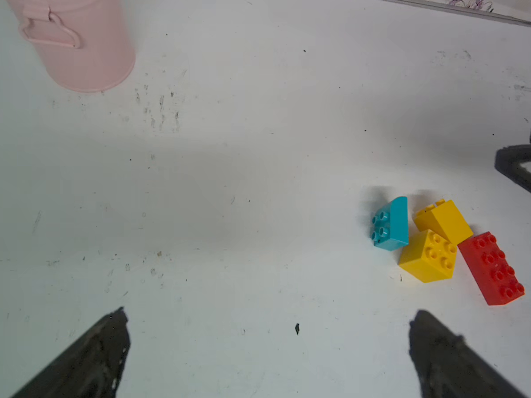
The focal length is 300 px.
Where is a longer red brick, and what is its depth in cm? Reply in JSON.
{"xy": [493, 267], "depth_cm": 31.5}
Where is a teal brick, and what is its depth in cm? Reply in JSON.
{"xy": [391, 226], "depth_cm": 30.0}
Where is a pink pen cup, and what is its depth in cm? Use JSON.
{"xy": [73, 29], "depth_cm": 26.2}
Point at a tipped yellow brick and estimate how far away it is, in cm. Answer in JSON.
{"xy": [445, 218], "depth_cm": 31.4}
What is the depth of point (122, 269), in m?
0.262
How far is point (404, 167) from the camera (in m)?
0.372
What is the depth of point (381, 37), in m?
0.473
